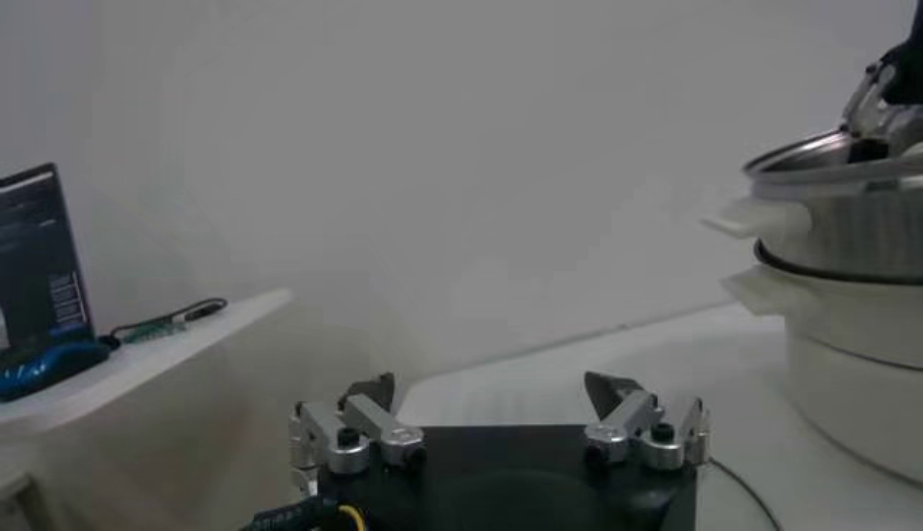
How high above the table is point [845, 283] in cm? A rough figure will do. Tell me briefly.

It's 15 centimetres up.

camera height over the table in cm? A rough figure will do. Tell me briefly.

The camera is at 27 centimetres.

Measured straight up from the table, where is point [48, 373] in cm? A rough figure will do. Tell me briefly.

It's 21 centimetres up.

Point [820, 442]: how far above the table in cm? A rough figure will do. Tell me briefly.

Its height is 0 centimetres.

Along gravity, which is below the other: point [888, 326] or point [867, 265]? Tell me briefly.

It's point [888, 326].

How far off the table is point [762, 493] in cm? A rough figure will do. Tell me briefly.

Its height is 0 centimetres.

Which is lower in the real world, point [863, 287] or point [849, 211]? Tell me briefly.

It's point [863, 287].

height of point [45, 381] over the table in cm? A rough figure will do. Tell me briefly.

Its height is 21 centimetres.

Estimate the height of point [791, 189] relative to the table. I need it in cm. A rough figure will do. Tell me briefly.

It's 21 centimetres up.

